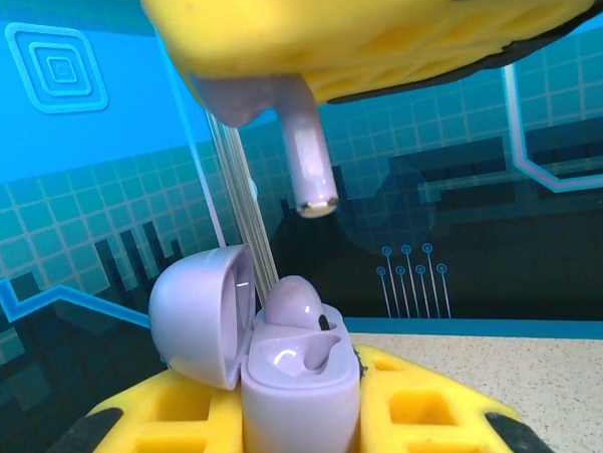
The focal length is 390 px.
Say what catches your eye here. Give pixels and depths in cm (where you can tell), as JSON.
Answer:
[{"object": "lilac earbud", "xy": [307, 156]}, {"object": "lilac charging case", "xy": [297, 402], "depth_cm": 5.5}]

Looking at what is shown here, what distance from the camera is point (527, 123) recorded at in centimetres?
55.3

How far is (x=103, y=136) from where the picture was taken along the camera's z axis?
57.2 centimetres

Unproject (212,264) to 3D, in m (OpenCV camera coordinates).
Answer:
(-0.015, 0.006, 0.065)

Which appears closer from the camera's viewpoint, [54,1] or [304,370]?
[304,370]

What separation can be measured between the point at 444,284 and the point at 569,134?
0.30 meters

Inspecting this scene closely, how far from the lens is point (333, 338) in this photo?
0.07m

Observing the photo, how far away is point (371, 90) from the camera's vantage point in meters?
0.08

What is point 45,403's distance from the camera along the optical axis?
0.47 m

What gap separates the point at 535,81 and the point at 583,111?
0.240ft

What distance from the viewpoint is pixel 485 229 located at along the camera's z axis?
624mm

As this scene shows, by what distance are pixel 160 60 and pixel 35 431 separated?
0.58 m

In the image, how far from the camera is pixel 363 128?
66.2 cm

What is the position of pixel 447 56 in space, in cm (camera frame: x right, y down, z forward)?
(2.4, -2.8, 6.5)

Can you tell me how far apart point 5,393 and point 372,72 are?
1.803ft

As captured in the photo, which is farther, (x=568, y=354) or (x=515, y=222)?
(x=515, y=222)

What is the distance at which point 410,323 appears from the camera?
0.71m

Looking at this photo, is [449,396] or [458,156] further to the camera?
[458,156]
